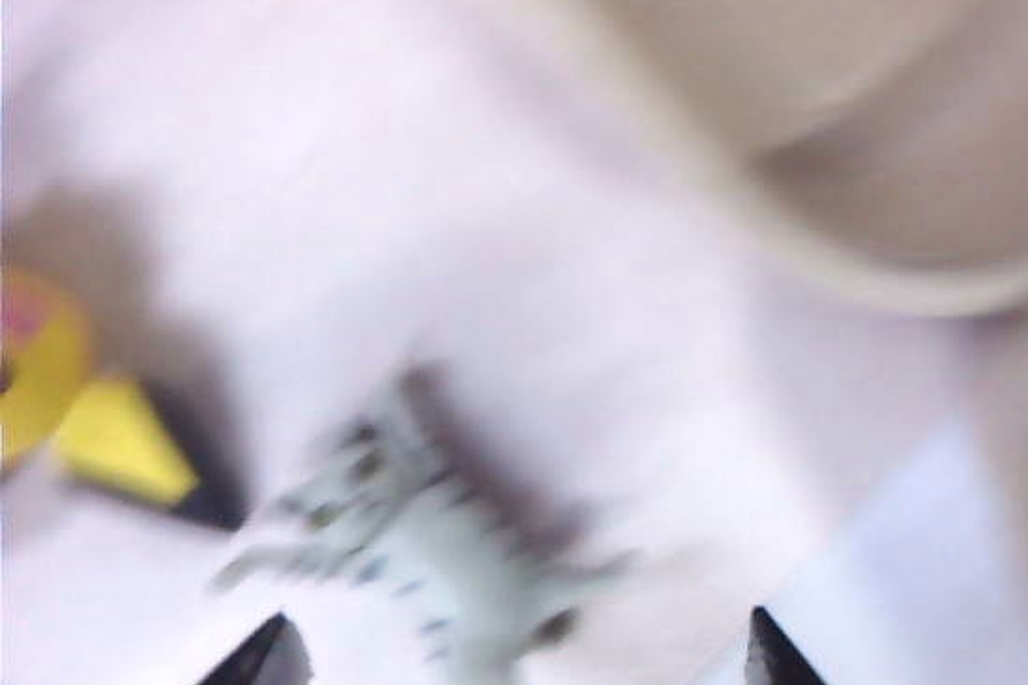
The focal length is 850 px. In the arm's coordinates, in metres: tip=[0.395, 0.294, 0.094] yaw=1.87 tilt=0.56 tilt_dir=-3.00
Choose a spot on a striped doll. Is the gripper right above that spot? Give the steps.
Striped doll: pixel (440, 560)
Going straight down, the gripper lands at: (533, 492)
Error right in the image ≈ -0.016 m
Error up in the image ≈ -0.013 m
Image right, in the arm's axes = (cos(yaw), sin(yaw)) = (cos(1.87), sin(1.87)) = (-0.295, 0.956)
Image up, in the arm's axes = (-sin(yaw), cos(yaw)) = (-0.956, -0.295)
Move = error right × image right + error up × image up = -0.016 × (-0.295, 0.956) + (-0.013) × (-0.956, -0.295) = (0.017, -0.011) m
New position = tip + move = (0.395, 0.294) + (0.017, -0.011) = (0.412, 0.283) m
Length of the move = √(0.017² + (-0.011)²) = 0.02025 m
Lined up (within 0.02 m)? 0.02025 ≥ 0.02, so no
